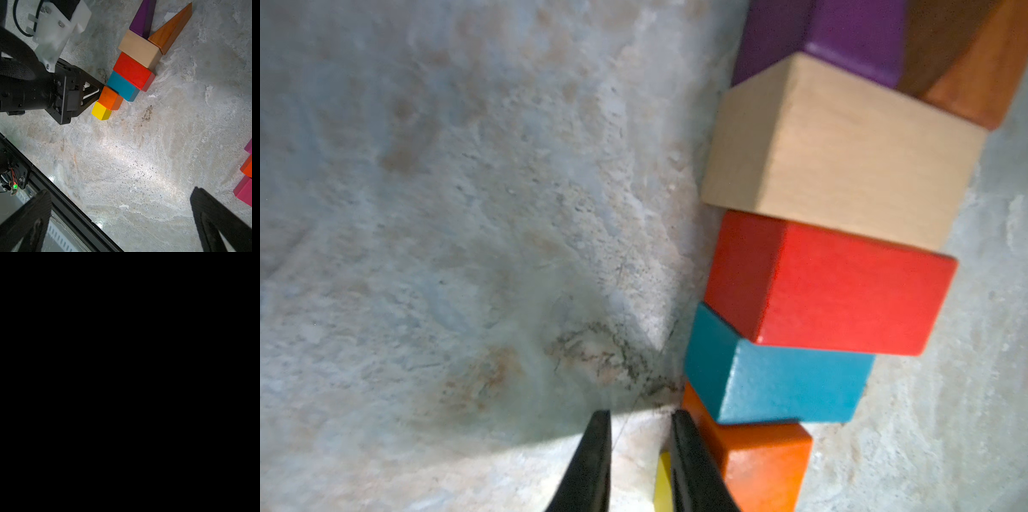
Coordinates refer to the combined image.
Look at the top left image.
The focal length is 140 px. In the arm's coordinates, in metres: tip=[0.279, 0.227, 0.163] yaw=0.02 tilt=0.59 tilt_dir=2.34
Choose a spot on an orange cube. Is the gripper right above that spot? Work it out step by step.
Orange cube: at (110, 98)
Where the gripper would land: (158, 155)
Offset right in the image ≈ -0.076 m
Offset up in the image ≈ 0.088 m
Image right, in the arm's axes = (cos(yaw), sin(yaw)) = (cos(0.02), sin(0.02)) = (1.000, 0.020)
Image up, in the arm's axes = (-sin(yaw), cos(yaw)) = (-0.020, 1.000)
Move = offset right × image right + offset up × image up = -0.076 × (1.000, 0.020) + 0.088 × (-0.020, 1.000) = (-0.078, 0.086) m
Goal = tip + move = (0.279, 0.227) + (-0.078, 0.086) = (0.201, 0.313) m
Distance to move = √((-0.078)² + 0.086²) = 0.116 m
Lined up (within 0.02 m)? 0.116 ≥ 0.02, so no
